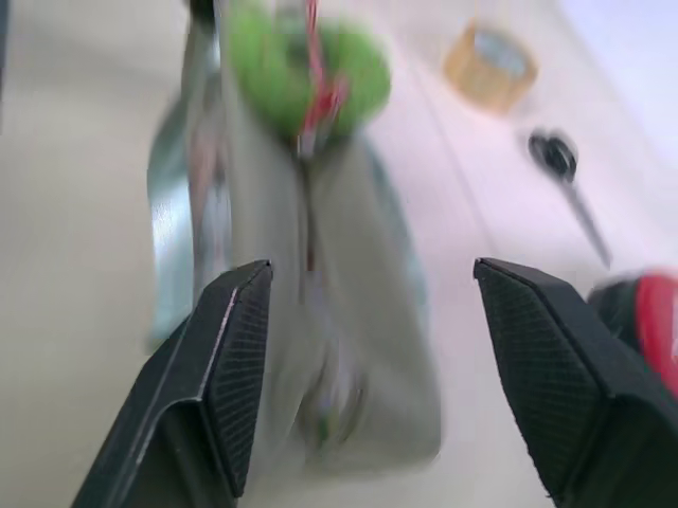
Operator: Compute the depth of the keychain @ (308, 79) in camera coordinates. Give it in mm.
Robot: 168
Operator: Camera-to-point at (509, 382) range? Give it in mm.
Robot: 85
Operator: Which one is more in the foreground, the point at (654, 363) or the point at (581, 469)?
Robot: point at (581, 469)
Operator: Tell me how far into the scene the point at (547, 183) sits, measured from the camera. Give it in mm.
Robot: 475
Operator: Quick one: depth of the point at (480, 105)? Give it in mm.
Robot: 508
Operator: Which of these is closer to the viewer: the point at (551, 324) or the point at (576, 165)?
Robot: point at (551, 324)
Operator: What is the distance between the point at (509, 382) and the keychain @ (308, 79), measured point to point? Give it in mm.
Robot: 135
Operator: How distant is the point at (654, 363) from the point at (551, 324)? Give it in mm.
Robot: 299
